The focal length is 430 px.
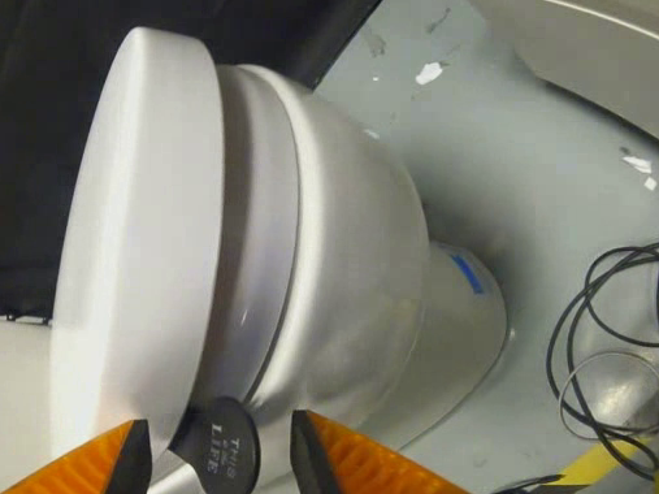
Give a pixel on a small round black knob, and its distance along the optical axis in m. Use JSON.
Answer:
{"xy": [222, 450], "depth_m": 0.126}

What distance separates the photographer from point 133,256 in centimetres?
12.5

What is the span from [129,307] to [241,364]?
48 millimetres

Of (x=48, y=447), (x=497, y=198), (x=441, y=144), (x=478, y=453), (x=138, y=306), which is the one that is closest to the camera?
(x=138, y=306)

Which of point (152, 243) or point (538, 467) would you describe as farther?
point (538, 467)

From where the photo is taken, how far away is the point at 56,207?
37.57 inches

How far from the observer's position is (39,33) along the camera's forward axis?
24.56 inches

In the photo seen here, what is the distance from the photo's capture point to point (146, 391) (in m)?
0.13

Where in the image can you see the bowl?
[334,276]

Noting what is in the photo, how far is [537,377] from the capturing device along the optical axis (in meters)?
0.45

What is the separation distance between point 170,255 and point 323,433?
84 millimetres

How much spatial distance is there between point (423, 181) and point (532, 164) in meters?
0.19

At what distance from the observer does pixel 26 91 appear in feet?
2.29

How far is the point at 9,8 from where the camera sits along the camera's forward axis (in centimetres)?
54.6

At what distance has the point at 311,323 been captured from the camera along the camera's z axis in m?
0.15

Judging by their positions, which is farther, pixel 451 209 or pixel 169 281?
pixel 451 209

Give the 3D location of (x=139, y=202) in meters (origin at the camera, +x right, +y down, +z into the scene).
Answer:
(-0.062, -0.017, 0.129)

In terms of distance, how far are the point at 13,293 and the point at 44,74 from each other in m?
0.84

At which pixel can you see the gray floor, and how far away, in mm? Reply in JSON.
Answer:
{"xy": [515, 160], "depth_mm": 531}

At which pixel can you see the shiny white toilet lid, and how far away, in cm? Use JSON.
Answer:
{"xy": [131, 261], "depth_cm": 12.5}

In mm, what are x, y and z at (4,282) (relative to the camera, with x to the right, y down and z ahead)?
(-995, 129, 1039)
